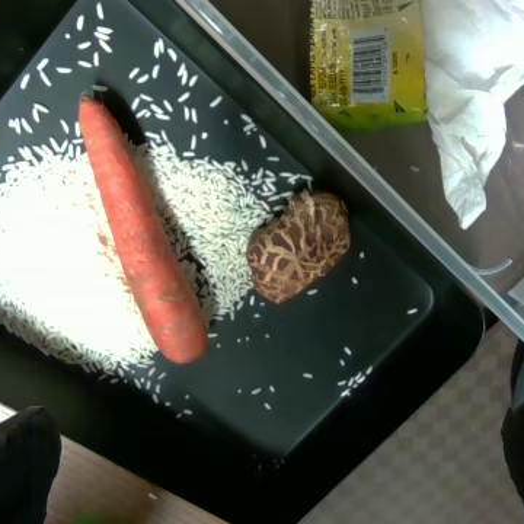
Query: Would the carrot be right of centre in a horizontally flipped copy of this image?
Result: yes
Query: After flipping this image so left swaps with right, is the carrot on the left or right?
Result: right
